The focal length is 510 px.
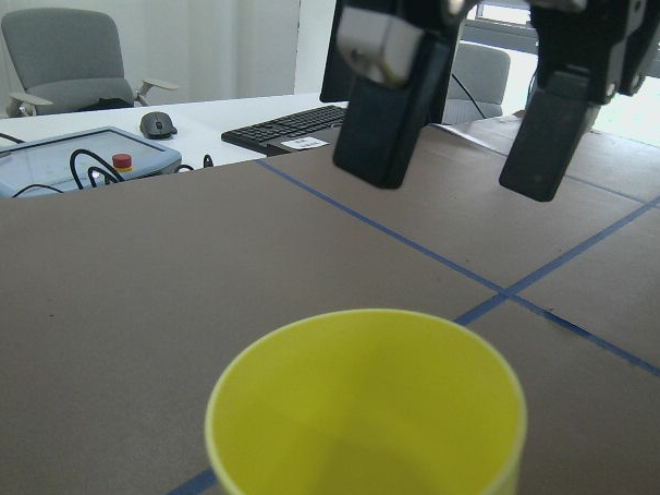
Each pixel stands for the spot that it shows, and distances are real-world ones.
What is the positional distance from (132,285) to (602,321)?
0.401 m

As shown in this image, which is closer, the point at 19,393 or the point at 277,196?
the point at 19,393

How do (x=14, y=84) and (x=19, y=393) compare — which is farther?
(x=14, y=84)

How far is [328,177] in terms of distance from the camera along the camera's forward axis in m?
0.676

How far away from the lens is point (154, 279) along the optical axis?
0.424 m

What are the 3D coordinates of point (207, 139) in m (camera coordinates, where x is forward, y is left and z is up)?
(1.044, 0.251, 0.222)

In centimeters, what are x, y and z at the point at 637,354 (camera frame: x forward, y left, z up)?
(39.8, -24.5, -8.5)

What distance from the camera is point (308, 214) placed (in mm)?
567

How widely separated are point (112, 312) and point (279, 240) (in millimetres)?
177

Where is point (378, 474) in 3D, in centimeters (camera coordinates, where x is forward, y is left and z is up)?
(15.6, -1.5, -7.1)

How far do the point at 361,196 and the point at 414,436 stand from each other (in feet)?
1.609

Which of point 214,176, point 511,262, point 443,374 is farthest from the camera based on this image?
point 214,176

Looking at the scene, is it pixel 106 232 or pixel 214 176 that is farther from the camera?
pixel 214 176

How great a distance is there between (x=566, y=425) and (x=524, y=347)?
0.079m

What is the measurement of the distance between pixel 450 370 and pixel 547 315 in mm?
333

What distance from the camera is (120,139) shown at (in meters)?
0.913

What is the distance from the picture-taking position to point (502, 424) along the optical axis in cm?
12.6

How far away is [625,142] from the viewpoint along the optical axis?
102.5 cm

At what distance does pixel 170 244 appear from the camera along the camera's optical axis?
0.478m

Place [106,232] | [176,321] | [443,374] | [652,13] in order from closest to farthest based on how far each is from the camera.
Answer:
[443,374] < [652,13] < [176,321] < [106,232]

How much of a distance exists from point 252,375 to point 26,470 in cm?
19.7

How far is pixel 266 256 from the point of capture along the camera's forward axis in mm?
475

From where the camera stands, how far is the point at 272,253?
482 millimetres
